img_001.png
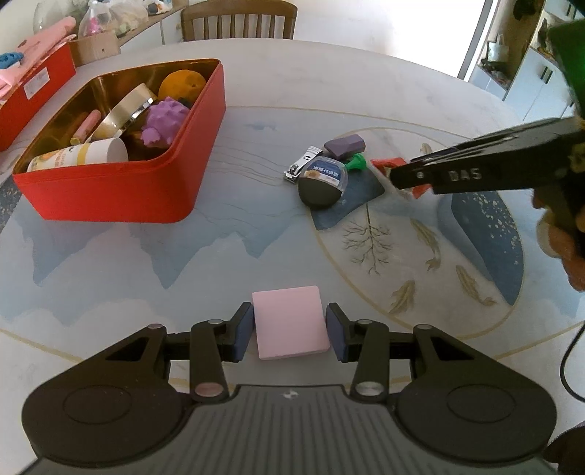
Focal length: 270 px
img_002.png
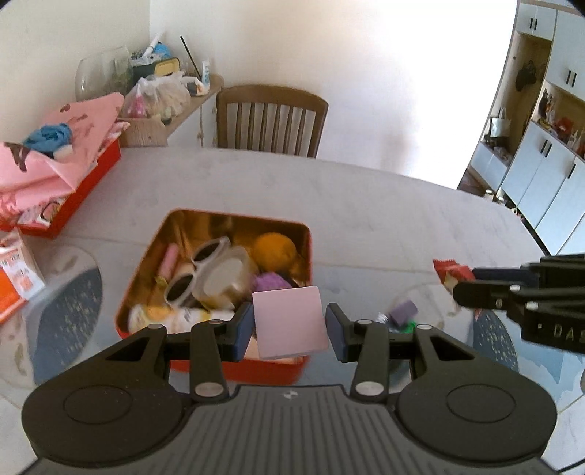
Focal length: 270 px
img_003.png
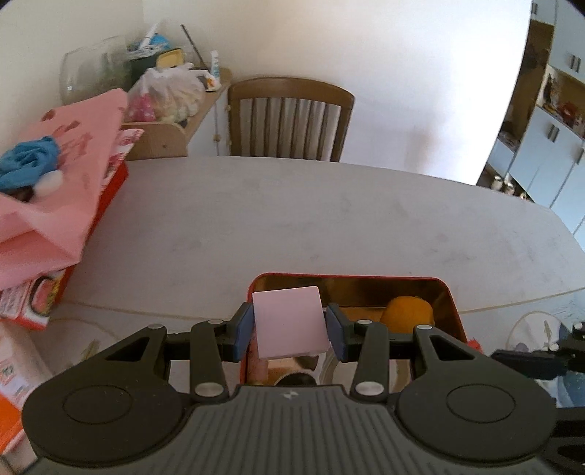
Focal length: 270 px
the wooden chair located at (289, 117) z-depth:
0.974 metres
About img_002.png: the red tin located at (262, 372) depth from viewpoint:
0.227 metres
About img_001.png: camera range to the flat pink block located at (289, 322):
0.148 metres
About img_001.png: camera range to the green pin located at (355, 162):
0.240 metres
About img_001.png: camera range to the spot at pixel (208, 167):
0.239 metres
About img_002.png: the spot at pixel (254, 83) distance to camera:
1.029 metres
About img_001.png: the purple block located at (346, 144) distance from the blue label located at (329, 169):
0.047 metres
